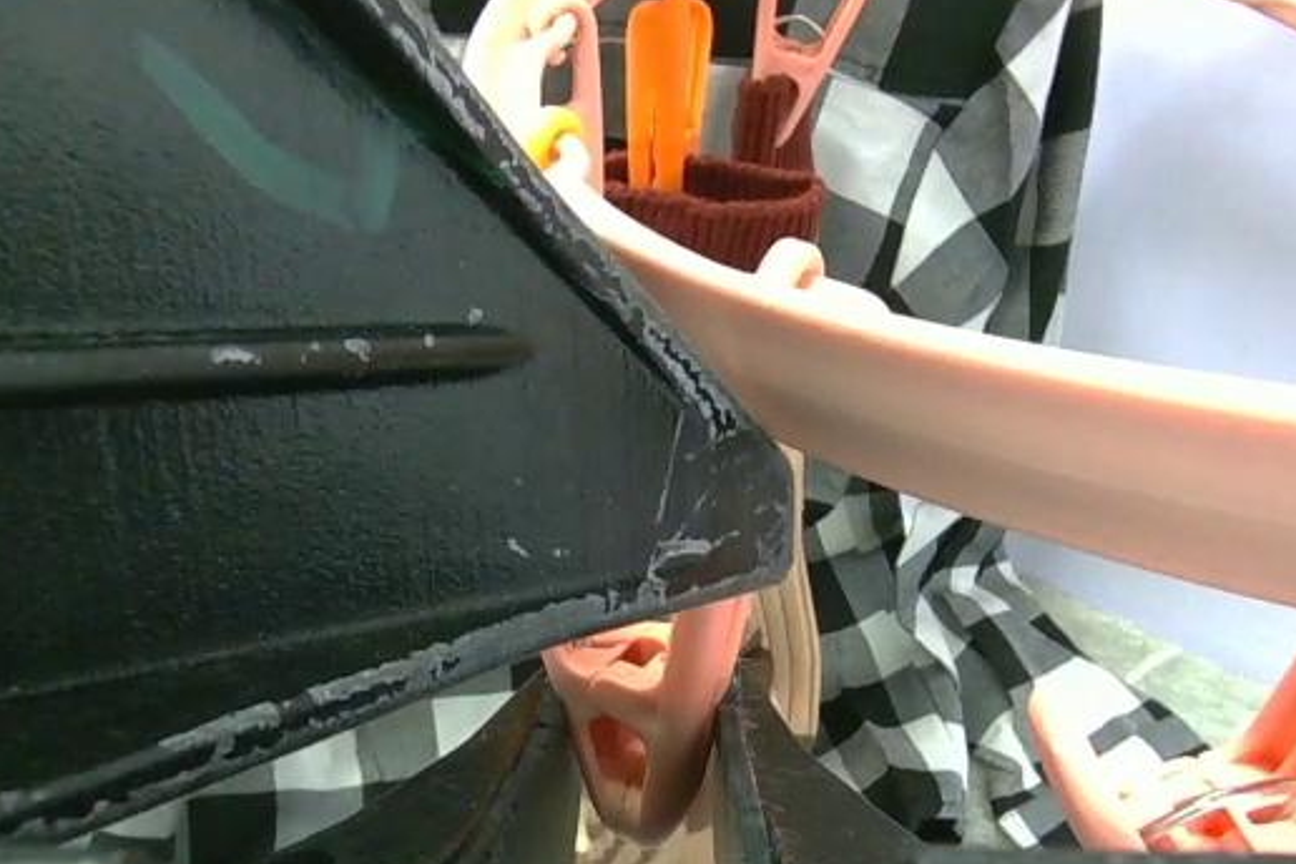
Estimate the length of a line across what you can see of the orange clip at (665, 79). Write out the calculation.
True size ≈ 2.0 cm
Edge pixels: (626, 79), (707, 79)
Size in the image = 707 − 626 = 81 px
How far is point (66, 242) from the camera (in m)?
0.053
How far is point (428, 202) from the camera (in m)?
0.066
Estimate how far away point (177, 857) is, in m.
0.432
